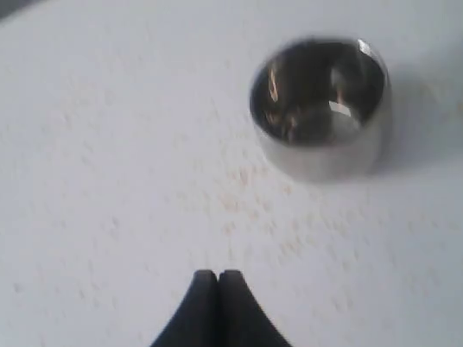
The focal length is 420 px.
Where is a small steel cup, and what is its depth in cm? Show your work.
Position in the image: (320, 94)
Edge pixels: (320, 39), (320, 180)
Size in pixels = 180 − 39 = 141 px
Real size ≈ 8.3 cm
Depth = focal length × real size ÷ size in pixels = 420 × 8.3 ÷ 141 = 24.7 cm
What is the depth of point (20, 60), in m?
0.405
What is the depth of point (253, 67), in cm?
31.5
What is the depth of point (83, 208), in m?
0.326
